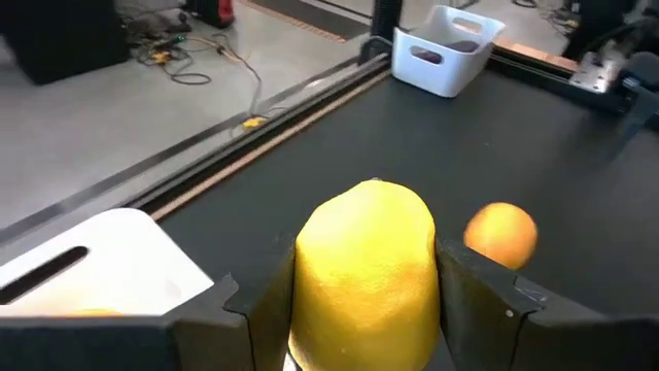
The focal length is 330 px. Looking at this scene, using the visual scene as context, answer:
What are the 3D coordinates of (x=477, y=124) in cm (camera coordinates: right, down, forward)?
(22.7, -10.2, 52.0)

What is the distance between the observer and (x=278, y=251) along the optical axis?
0.089m

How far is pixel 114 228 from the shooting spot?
245mm

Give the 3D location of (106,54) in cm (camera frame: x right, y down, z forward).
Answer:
(-151.3, -90.4, 220.9)

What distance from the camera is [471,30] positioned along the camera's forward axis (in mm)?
645

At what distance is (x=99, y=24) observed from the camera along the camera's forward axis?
2.093 m

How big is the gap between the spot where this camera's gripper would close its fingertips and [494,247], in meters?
0.234

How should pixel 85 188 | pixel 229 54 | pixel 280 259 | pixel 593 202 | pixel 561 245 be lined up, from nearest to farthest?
pixel 280 259 → pixel 561 245 → pixel 593 202 → pixel 85 188 → pixel 229 54

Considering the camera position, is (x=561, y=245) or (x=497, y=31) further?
(x=497, y=31)

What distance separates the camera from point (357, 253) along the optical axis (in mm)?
88

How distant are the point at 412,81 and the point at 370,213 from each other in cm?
54.4

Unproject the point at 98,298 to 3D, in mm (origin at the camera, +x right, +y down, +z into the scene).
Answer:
(-165, 77, 232)

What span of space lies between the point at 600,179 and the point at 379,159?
0.302 meters

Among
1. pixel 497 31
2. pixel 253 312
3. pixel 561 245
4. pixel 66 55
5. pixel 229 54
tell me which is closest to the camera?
pixel 253 312

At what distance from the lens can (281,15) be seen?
10.155 ft

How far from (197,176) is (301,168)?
12.3 cm

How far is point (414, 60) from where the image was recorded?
0.559 meters

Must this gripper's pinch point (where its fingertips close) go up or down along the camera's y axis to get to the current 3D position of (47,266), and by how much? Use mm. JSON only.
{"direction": "down", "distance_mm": 33}

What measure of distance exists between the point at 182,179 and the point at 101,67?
2465 mm

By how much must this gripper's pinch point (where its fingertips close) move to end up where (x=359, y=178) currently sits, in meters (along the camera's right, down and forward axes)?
(0.024, -0.032, 0.304)

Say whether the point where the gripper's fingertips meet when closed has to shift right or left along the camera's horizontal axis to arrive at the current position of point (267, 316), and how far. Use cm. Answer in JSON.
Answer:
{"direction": "left", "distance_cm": 2.4}

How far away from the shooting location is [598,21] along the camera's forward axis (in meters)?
0.776

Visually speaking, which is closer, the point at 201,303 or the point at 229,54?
the point at 201,303

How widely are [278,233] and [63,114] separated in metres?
2.157

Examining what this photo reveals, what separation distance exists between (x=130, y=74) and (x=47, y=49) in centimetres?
42.8

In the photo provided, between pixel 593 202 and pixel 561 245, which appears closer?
pixel 561 245

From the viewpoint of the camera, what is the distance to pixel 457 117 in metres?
0.528
